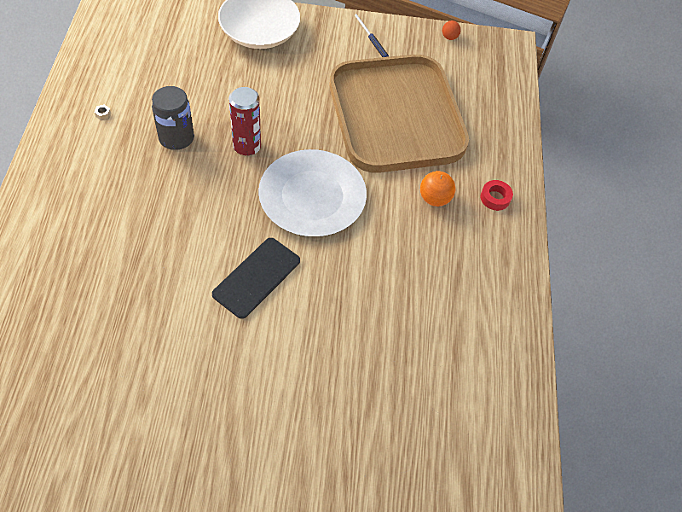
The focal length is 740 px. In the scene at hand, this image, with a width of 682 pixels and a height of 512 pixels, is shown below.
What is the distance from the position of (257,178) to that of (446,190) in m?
0.35

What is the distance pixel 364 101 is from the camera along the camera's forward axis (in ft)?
4.89

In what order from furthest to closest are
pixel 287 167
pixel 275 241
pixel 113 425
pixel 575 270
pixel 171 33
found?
pixel 575 270 → pixel 171 33 → pixel 287 167 → pixel 275 241 → pixel 113 425

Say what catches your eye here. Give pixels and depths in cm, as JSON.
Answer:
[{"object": "can", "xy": [245, 120], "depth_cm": 131.2}, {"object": "nut", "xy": [102, 109], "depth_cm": 142.7}, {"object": "plate", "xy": [312, 193], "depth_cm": 135.9}, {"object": "jar", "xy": [172, 118], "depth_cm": 131.8}]

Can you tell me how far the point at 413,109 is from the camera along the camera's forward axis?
4.878 feet

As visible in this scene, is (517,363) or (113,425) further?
(517,363)

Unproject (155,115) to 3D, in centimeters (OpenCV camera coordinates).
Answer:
(-33.1, -25.0, 132.4)

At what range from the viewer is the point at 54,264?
124.9 centimetres

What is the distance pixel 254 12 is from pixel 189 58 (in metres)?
0.19

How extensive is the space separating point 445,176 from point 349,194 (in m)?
0.18

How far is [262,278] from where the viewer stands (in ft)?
4.11

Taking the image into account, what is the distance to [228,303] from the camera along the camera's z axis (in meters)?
1.22

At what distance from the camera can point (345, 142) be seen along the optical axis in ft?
4.65

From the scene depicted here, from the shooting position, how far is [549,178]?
2.62m

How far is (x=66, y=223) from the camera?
1294mm

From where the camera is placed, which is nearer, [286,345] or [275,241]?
[286,345]

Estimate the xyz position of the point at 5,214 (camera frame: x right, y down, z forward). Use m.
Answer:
(-0.584, -0.072, 1.294)

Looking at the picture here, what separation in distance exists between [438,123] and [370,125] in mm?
137
